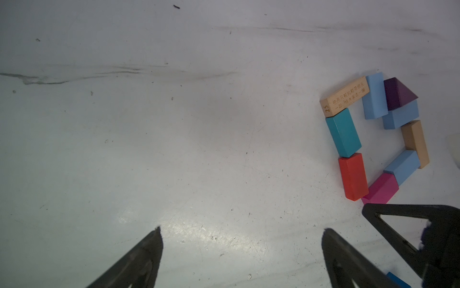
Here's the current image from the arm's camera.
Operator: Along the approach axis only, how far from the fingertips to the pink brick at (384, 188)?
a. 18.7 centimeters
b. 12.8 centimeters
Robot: b
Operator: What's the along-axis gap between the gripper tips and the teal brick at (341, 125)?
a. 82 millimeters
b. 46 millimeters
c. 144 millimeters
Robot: c
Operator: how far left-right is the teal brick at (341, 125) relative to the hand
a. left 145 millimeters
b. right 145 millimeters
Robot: b
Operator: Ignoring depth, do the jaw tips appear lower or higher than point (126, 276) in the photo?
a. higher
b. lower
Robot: a
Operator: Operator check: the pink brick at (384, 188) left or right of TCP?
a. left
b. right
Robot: b
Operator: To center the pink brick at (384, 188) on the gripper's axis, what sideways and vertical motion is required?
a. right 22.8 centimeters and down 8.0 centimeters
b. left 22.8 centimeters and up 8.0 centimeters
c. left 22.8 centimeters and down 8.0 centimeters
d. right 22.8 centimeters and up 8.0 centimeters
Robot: a
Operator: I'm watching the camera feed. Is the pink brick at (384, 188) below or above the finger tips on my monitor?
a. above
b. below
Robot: a
